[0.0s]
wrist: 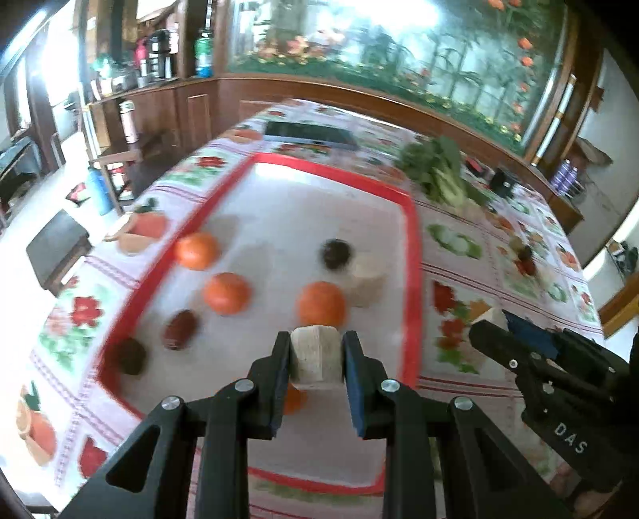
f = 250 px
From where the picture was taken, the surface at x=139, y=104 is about 856 millimeters away.
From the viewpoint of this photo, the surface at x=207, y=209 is 217 millimeters away.
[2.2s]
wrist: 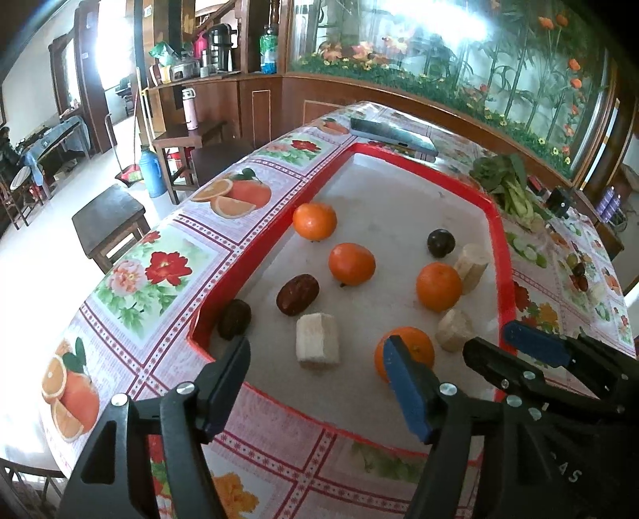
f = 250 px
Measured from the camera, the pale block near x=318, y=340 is 130 millimeters away.
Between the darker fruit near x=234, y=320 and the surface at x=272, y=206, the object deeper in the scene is the surface at x=272, y=206.
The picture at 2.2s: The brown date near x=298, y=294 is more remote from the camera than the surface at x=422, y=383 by 79 millimeters.
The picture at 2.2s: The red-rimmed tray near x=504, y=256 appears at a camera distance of 190 millimeters.
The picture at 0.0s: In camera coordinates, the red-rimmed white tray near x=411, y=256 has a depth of 212 millimeters.
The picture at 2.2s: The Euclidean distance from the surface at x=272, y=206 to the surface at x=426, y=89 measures 1223 millimeters.
